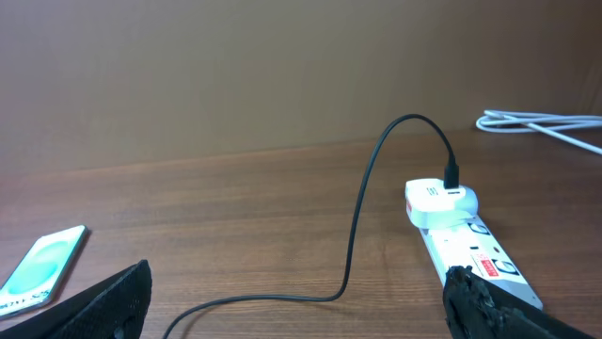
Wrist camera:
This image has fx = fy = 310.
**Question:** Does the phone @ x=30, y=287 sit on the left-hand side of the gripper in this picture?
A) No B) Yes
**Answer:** B) Yes

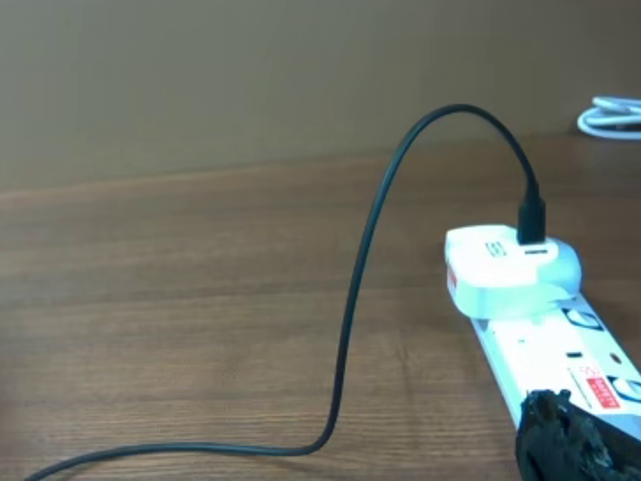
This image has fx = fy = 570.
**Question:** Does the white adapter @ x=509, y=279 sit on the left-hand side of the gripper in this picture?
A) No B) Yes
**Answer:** A) No

